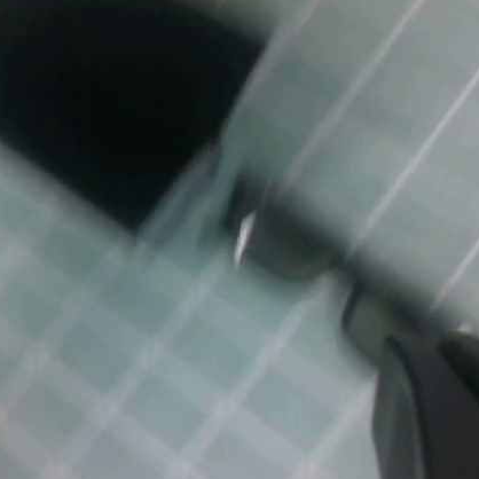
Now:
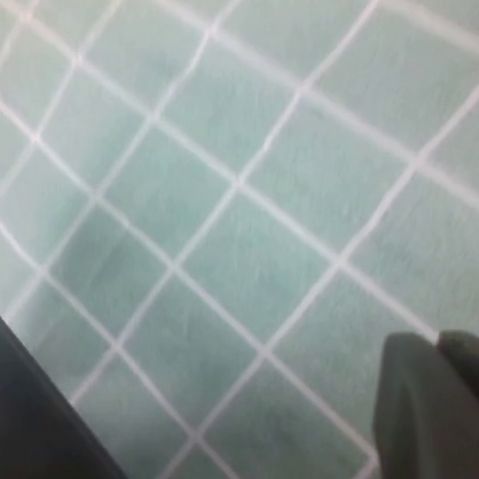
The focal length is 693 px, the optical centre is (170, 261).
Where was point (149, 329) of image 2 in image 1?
out of view
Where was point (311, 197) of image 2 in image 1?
out of view
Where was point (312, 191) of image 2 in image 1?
out of view
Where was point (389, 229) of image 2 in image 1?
out of view
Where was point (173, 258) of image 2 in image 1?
out of view
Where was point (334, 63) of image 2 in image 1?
out of view
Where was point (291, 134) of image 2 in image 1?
out of view
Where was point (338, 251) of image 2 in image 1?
out of view
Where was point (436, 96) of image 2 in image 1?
out of view
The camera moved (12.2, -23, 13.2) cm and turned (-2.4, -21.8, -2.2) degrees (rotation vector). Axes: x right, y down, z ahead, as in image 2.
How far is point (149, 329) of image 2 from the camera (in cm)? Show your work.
Match in image 1: out of view, so can't triangulate
Estimated depth ≈ 27.6 cm
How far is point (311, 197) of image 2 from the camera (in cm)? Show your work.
Match in image 1: out of view, so can't triangulate
Estimated depth ≈ 25.0 cm
